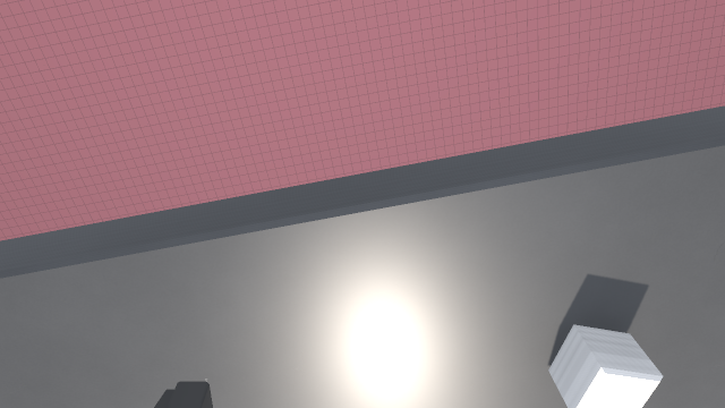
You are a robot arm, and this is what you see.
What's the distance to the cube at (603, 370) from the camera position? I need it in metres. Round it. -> ~0.17 metres
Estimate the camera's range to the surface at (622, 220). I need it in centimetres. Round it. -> ~17 centimetres
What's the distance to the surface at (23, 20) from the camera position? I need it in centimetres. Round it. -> ~99 centimetres
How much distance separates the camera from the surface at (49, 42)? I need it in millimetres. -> ~1014 millimetres
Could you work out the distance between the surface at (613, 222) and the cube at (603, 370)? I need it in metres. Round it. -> ~0.05 metres
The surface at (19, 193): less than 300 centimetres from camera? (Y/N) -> Y
